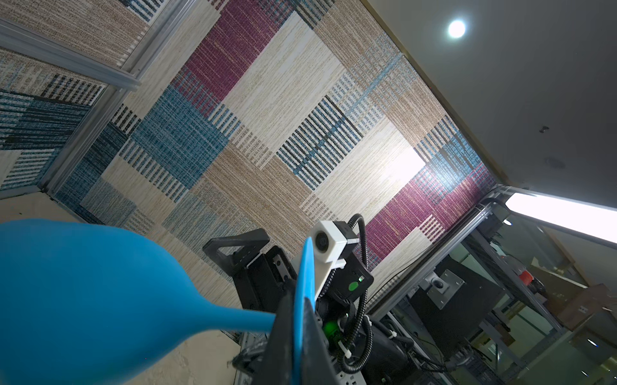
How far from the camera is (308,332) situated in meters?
0.071

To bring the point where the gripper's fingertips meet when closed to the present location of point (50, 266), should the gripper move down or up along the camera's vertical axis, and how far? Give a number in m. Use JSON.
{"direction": "up", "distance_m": 0.021}

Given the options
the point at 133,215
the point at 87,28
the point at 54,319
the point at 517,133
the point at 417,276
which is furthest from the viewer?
the point at 517,133

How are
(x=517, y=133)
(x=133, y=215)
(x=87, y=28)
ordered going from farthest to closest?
(x=517, y=133) > (x=133, y=215) > (x=87, y=28)

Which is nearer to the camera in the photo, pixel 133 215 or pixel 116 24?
pixel 116 24

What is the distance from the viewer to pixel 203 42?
586 millimetres

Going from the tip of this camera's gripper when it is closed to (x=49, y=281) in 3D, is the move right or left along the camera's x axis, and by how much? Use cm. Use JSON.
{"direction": "left", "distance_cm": 9.4}

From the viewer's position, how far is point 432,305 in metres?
0.721

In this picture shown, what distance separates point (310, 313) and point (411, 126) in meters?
0.689

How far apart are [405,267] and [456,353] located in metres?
0.241

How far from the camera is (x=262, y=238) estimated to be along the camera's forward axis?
0.264 m

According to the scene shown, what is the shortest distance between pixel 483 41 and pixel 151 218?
243.0 centimetres

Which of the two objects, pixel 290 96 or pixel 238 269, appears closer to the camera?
pixel 238 269

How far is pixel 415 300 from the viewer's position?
0.806 metres

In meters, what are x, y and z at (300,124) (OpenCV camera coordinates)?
(0.013, -0.169, 0.631)

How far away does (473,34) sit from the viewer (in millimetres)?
1688

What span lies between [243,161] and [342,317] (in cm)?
47.2

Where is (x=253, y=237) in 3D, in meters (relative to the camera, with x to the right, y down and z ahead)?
(-0.051, 0.057, 0.256)

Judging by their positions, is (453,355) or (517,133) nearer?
(453,355)

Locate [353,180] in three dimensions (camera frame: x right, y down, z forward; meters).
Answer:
(0.175, -0.017, 0.671)

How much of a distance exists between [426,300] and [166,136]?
0.985 metres

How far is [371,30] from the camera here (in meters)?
0.587

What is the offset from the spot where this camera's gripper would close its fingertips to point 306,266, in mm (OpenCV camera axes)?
(6, -14, 12)

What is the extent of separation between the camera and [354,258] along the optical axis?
11.71 inches

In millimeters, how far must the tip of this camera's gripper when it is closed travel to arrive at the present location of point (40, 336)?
91

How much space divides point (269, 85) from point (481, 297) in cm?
80.7

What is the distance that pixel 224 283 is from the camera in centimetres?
72.7
